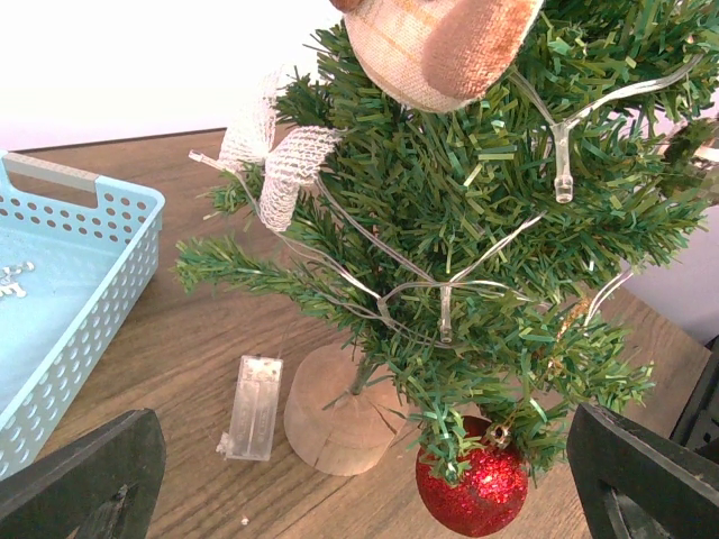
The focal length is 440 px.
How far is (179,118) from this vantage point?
2.172 feet

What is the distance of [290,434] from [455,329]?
8.48 inches

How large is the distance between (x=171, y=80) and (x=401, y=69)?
0.61 meters

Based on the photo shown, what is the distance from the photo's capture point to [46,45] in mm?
495

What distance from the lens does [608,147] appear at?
0.454ft

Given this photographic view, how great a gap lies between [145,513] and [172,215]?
0.47 meters

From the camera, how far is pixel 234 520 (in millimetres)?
304

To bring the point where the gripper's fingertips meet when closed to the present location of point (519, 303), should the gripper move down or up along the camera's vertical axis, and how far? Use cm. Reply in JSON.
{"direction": "up", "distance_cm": 2.3}

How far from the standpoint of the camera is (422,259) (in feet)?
0.75

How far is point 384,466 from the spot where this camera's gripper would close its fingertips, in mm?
297

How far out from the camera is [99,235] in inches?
16.73

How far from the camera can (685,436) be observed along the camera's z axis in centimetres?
48.1

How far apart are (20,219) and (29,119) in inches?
7.57

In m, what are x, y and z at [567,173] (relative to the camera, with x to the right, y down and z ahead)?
(0.058, -0.028, 0.125)

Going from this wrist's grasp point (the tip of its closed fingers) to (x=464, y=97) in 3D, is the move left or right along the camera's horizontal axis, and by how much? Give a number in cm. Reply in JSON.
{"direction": "right", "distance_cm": 2.4}

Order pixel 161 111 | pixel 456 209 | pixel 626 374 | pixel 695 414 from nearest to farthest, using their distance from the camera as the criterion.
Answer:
pixel 456 209 < pixel 626 374 < pixel 695 414 < pixel 161 111

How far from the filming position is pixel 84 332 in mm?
309

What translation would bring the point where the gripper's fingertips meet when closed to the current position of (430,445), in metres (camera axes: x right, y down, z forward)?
(0.025, 0.031, 0.073)

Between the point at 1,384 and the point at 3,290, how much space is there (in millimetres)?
96

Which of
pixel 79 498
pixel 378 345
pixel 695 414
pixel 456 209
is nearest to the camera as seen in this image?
pixel 79 498

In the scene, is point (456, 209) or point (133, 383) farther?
point (133, 383)

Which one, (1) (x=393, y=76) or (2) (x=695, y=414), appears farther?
(2) (x=695, y=414)

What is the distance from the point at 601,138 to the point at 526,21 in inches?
2.49

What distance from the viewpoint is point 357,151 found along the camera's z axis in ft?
0.70

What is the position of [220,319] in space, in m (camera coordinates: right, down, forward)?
(-0.138, 0.044, 0.423)

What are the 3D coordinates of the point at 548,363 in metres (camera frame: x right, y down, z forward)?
(0.067, 0.032, 0.158)

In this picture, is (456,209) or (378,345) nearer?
(456,209)
